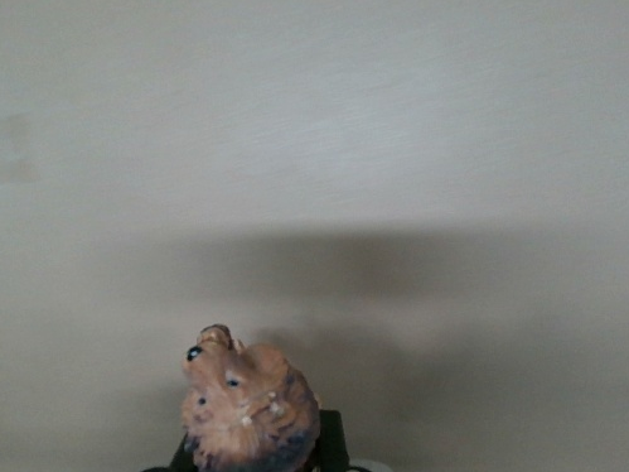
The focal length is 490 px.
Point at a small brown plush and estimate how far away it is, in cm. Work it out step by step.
Pixel: (251, 419)
Opposite edges: (187, 438), (317, 438)
Size in pixels = 317 - 187 = 130 px
Actual size ~ 3.2 cm
Depth = focal length * actual size / size in pixels = 490 * 3.2 / 130 = 12.1 cm
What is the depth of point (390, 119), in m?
0.189
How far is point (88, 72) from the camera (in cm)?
19.9
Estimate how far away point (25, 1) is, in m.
0.198
